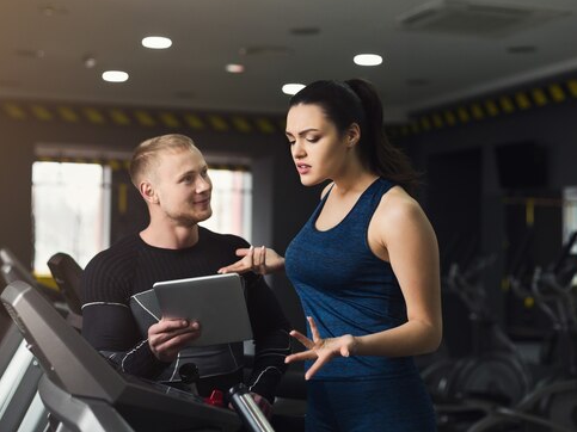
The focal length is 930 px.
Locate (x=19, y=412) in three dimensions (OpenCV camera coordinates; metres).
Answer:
(-0.69, 0.51, 2.39)

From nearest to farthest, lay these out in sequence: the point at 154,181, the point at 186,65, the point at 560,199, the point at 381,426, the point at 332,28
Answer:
the point at 381,426 < the point at 154,181 < the point at 332,28 < the point at 186,65 < the point at 560,199

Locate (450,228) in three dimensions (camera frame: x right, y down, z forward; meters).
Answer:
(1.71, 0.13, 9.91)

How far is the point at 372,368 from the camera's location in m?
1.76

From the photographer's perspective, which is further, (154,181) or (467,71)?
(467,71)

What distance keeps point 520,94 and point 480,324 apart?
2.65 metres

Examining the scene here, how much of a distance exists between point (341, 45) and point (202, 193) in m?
5.09

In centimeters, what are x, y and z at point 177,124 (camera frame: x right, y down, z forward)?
(-121, -99, 1013)

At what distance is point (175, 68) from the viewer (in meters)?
7.94

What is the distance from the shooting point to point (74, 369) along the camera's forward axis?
1.48 m

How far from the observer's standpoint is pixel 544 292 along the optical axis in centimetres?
595

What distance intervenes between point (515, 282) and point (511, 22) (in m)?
1.74

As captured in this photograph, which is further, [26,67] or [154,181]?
[26,67]

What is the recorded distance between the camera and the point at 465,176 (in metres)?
10.2

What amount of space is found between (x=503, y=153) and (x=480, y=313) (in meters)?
2.42

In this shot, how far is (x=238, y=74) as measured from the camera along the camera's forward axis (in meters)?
8.21

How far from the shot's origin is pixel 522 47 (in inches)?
281

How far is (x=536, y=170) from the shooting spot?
8.52 m

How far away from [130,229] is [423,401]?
28.0ft

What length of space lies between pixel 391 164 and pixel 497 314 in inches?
297

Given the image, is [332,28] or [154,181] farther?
[332,28]

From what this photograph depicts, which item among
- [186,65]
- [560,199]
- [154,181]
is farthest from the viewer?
[560,199]

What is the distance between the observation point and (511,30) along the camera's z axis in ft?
21.4
